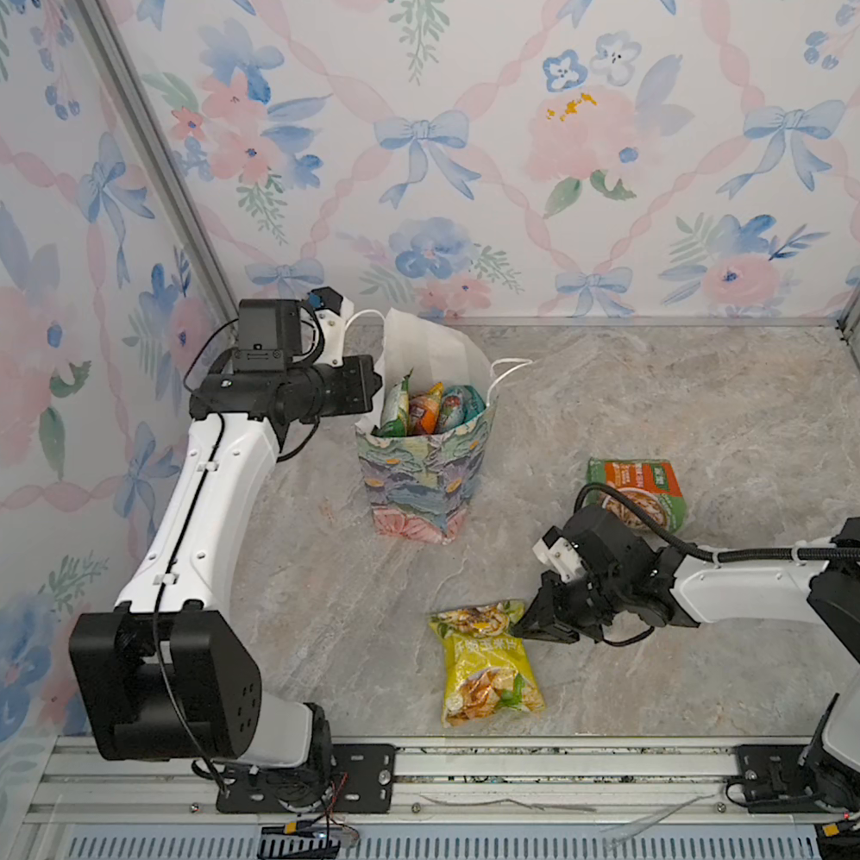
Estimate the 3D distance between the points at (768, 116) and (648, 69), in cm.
20.3
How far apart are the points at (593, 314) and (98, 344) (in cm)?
82.6
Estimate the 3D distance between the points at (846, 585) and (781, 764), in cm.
41.0
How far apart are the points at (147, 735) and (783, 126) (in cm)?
106.4
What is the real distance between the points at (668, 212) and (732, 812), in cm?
85.9
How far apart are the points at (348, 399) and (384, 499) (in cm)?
20.8
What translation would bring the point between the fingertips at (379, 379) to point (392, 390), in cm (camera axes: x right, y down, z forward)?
0.8, 1.3, 5.6
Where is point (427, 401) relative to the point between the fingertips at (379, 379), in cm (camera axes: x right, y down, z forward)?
5.3, 2.9, 7.4
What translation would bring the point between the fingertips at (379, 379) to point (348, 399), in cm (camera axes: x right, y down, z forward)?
-1.5, 2.4, -10.1
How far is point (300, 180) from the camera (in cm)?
103.7
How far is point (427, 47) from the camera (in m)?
0.89
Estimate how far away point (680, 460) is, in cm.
104.3
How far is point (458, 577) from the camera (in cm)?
91.6
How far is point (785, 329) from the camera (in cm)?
122.3
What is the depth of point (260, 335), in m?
0.62
